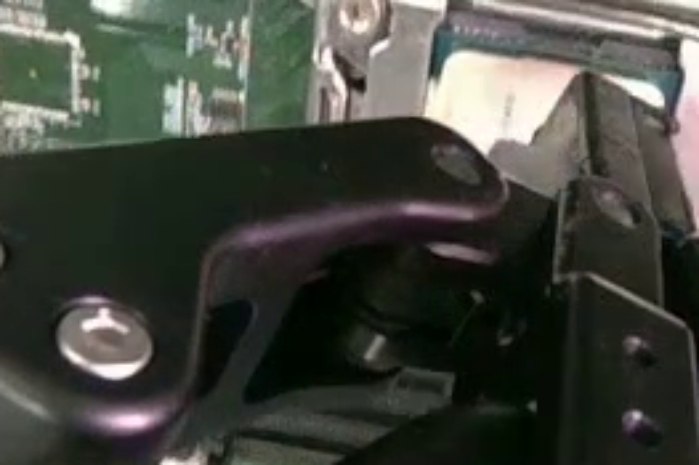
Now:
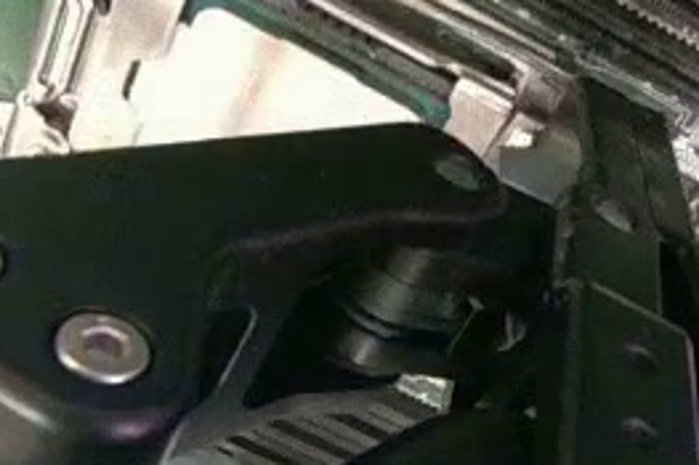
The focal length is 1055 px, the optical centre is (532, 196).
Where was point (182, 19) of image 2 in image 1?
[430, 75]
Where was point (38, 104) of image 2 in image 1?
hidden
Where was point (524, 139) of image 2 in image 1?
out of view
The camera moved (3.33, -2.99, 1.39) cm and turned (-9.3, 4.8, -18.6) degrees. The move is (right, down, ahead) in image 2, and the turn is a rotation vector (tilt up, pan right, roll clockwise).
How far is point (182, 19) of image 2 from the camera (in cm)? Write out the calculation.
Same point in image 1: (430, 75)
Lens distortion: small
Without the rotation = (430, 75) rotated by (9.3, -4.8, 18.6) degrees = (411, -145)
Shift in x = 411 - 182 = 229 px
Pixels from centre = 411 - 532 = -121 px
Depth = (focal length × move right - pixels from centre × move ahead) / shift = (1055 × 3.33 - (-121) × 1.39) / 229 = (3513.15 - (-168.19)) / 229 = 3681.34 / 229 = 16.1 cm
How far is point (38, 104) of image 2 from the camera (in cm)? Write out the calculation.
Same point in image 1: hidden, so can't triangulate
Depth by eye ≈ 17.5 cm
